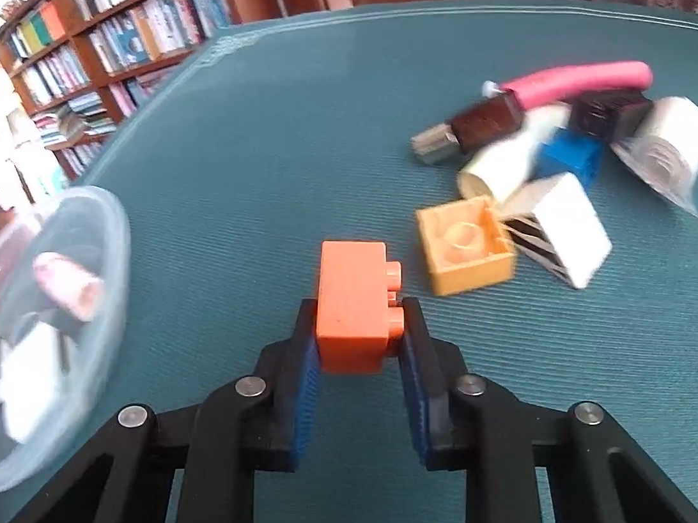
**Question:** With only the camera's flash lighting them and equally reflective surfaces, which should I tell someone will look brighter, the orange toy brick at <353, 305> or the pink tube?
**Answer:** The orange toy brick

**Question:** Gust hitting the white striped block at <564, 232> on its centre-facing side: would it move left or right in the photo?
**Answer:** Right

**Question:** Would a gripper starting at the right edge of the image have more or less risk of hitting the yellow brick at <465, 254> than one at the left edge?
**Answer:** More

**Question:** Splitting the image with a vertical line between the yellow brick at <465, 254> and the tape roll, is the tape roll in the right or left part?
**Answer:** Right

